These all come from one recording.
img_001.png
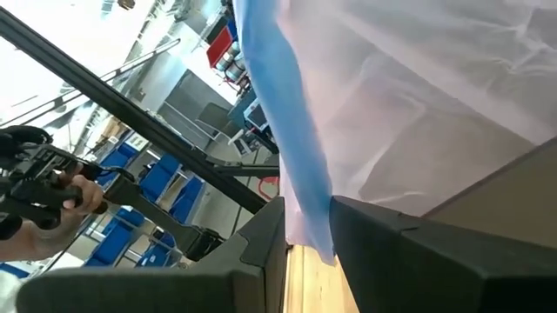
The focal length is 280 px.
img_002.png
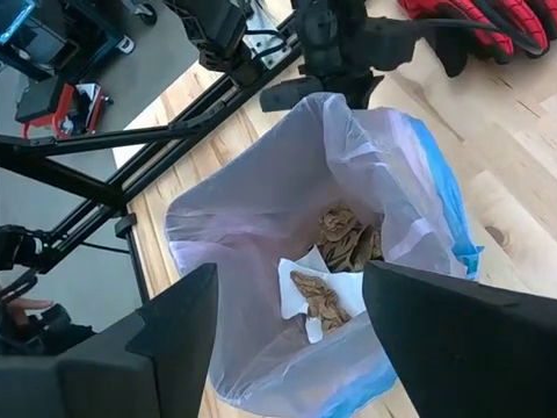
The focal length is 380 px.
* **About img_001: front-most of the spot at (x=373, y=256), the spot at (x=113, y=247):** The spot at (x=373, y=256)
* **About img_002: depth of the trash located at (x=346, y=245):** 44 centimetres
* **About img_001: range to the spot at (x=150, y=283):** 3 centimetres
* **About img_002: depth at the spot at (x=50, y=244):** 81 centimetres
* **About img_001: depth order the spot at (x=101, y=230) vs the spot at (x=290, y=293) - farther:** The spot at (x=101, y=230)
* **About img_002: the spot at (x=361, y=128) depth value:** 30 centimetres
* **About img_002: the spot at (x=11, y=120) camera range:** 279 centimetres
